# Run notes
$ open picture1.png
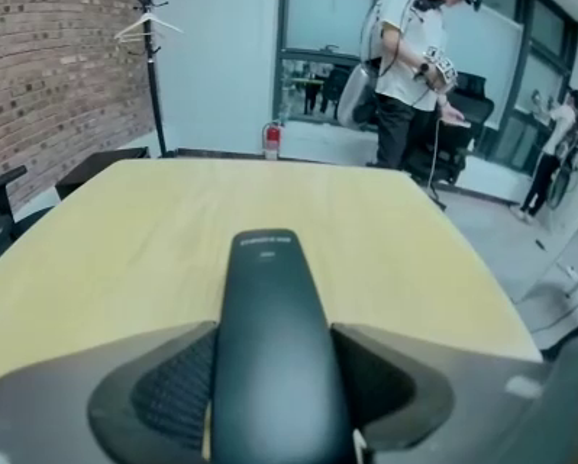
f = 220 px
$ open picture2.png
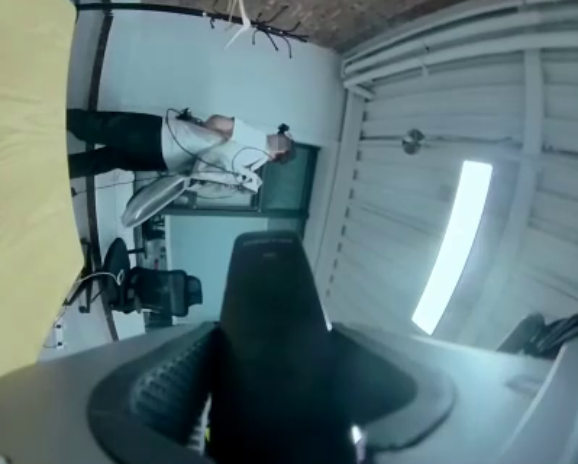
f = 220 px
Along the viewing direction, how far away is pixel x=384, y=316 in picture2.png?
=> It's roughly 219.5 cm from the lens.
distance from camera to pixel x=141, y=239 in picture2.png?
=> Depth: 226.8 cm.
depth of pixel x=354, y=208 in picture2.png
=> It's 264.7 cm away.
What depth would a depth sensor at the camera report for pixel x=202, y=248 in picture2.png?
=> I'd say 258.9 cm.
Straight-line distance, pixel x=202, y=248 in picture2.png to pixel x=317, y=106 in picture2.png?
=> Straight line: 219.8 cm.
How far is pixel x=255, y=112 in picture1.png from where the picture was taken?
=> The camera is 189.4 cm from pixel x=255, y=112 in picture1.png.
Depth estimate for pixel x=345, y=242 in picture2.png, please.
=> Somewhere near 278.9 cm.
